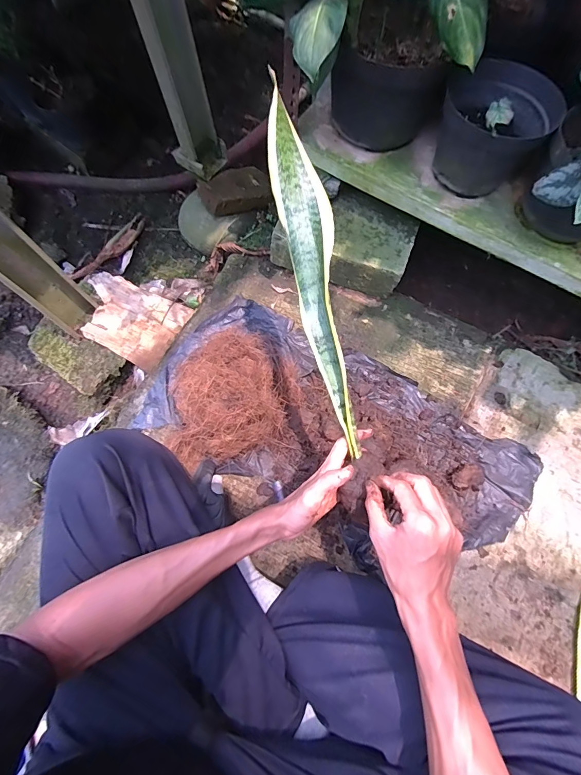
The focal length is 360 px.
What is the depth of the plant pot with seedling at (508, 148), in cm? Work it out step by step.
Opposite edges: (484, 57), (484, 196)
Real span: about 21.7 cm
Apparent span = 196 - 57 = 139 px
Distance = focal length * real span / apparent span = 360 * 21.7 / 139 = 56.2 cm
